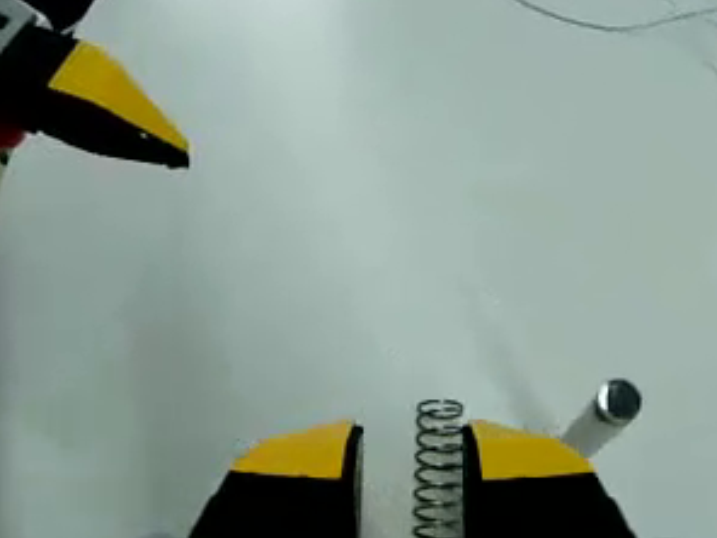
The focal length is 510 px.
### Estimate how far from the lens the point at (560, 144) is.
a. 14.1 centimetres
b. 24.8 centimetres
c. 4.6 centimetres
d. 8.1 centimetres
b

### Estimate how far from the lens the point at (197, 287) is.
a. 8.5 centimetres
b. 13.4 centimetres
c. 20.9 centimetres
c

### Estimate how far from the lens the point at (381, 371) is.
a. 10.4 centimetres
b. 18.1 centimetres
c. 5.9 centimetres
b

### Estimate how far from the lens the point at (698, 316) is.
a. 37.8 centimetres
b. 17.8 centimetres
b

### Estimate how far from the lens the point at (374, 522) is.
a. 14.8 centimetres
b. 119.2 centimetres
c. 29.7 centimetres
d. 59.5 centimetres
a

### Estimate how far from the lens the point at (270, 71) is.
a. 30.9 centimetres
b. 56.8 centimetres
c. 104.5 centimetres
a

